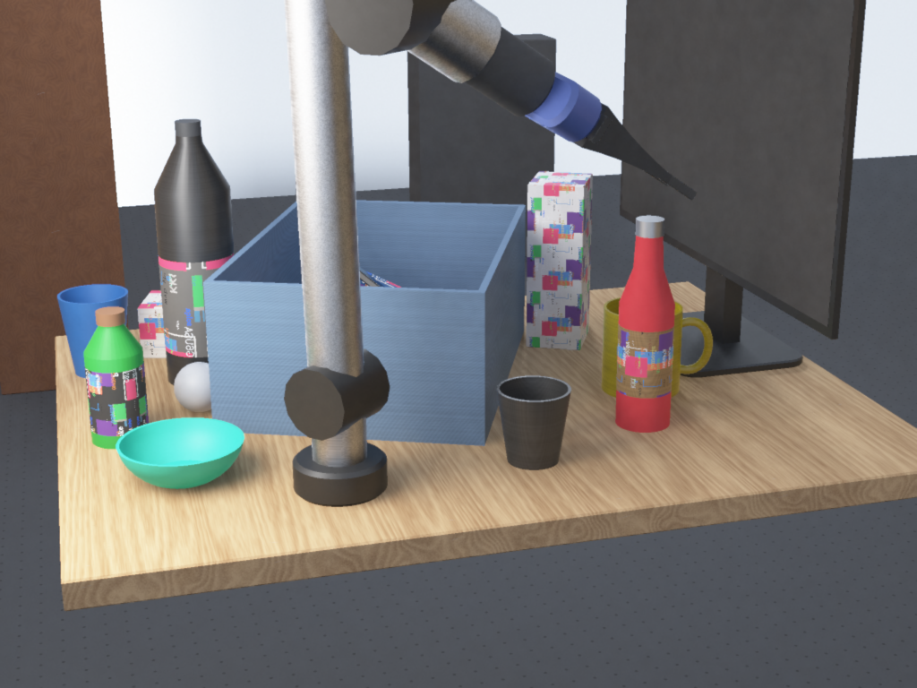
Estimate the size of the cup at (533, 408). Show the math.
Actual size ≈ 10.2 cm
Opposite edges: (533, 375), (533, 469)
Size in pixels = 469 - 375 = 94 px
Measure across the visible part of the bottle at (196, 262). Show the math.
Actual size ≈ 28.3 cm
Opposite edges: (186, 118), (204, 362)
Size in pixels = sqrt((204 - 186)^2 + (362 - 118)^2) = 245 px
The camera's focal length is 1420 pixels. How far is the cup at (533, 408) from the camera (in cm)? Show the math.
Depth = focal length * actual size / size in pixels = 1420 * 10.2 / 94 = 154.1 cm
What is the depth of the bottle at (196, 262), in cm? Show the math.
Depth = focal length * actual size / size in pixels = 1420 * 28.3 / 245 = 164.0 cm
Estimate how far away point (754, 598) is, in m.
2.801
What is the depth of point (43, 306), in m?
3.858
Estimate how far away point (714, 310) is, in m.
1.809
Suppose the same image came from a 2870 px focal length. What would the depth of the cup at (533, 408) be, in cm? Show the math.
Depth = focal length * actual size / size in pixels = 2870 * 10.2 / 94 = 311.4 cm
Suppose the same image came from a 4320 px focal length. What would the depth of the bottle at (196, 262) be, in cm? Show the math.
Depth = focal length * actual size / size in pixels = 4320 * 28.3 / 245 = 499.0 cm
